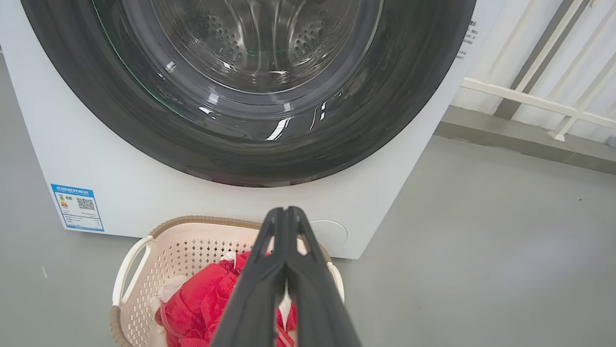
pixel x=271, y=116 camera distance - 17.3 in
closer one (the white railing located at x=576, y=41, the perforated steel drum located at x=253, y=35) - The perforated steel drum
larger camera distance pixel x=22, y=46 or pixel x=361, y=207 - Pixel x=361, y=207
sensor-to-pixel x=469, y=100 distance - 61.8 in
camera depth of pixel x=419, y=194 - 38.6 in
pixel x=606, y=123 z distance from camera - 59.0 in
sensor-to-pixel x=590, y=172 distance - 61.7 in
